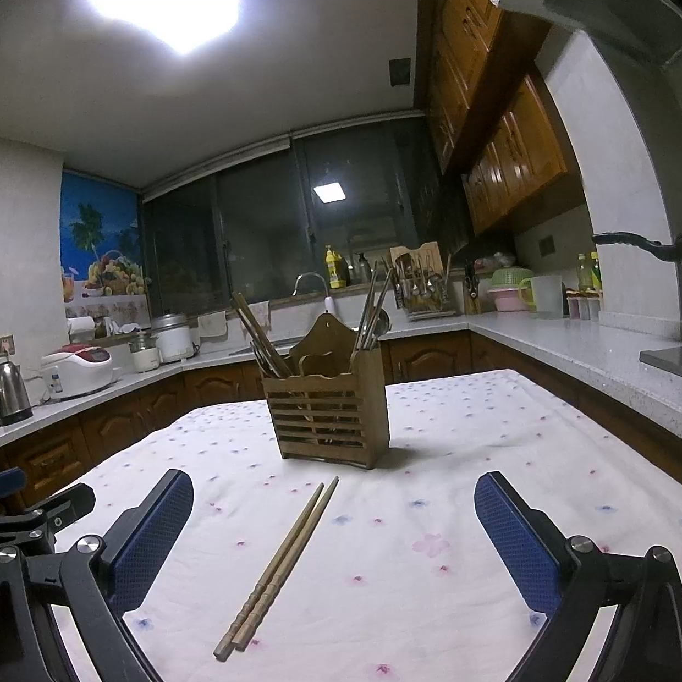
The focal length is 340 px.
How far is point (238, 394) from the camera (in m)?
1.628
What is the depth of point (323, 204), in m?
2.082
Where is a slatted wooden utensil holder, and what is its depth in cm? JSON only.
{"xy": [335, 419], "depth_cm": 40.0}
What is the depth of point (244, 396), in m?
1.624
